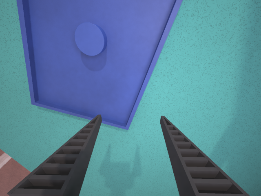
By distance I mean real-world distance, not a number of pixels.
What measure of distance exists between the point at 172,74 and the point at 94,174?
416 millimetres

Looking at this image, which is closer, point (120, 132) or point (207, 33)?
point (207, 33)

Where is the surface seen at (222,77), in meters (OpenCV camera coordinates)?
(0.172, -0.038, 0.207)

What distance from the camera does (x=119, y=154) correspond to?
33.0cm

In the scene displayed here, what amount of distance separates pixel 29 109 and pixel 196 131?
15.96 inches

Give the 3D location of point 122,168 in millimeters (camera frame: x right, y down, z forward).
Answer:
(-25, 233, 366)

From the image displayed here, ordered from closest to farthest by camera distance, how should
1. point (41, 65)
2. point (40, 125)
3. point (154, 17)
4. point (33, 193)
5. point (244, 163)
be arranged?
point (33, 193), point (154, 17), point (41, 65), point (40, 125), point (244, 163)

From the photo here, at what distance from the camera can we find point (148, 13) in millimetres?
164

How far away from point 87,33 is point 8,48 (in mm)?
160

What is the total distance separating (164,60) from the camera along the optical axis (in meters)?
0.198

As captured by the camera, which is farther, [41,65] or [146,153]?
[146,153]

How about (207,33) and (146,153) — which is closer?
(207,33)

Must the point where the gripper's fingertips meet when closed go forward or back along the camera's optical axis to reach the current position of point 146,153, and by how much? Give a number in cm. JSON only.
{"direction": "forward", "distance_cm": 19.9}

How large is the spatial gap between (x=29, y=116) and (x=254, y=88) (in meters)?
0.495

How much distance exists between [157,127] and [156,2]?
9.51 inches

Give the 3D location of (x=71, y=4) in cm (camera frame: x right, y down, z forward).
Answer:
(-8.6, -13.7, 16.3)

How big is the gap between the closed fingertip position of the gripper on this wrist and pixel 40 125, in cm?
28.9

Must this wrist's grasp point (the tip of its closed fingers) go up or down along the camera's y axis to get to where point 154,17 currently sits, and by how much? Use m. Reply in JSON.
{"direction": "up", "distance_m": 0.143}

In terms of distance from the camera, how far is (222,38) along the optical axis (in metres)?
0.178

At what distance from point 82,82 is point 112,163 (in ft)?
0.913

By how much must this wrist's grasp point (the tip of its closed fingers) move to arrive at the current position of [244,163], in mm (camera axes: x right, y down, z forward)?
(333, 169, 202)

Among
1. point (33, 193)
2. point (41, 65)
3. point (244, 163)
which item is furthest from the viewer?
point (244, 163)

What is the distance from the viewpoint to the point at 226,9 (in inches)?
6.32

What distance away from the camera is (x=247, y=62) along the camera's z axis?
7.61 inches

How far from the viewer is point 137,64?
20.0 centimetres

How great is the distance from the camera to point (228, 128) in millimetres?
266

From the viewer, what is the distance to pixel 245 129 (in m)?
0.264
